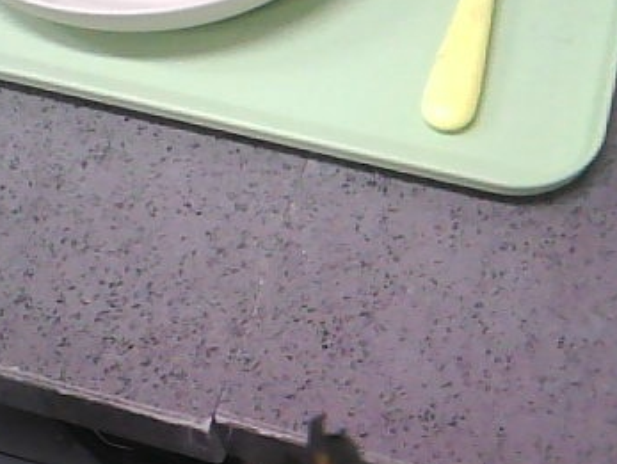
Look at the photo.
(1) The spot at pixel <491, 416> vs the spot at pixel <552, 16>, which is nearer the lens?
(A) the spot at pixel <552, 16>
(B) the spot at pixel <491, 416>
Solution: B
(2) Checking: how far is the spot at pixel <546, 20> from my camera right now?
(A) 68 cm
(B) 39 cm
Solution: B
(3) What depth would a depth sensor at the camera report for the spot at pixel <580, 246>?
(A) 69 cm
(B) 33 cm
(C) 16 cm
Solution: B
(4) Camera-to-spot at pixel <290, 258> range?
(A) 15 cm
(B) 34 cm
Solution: B
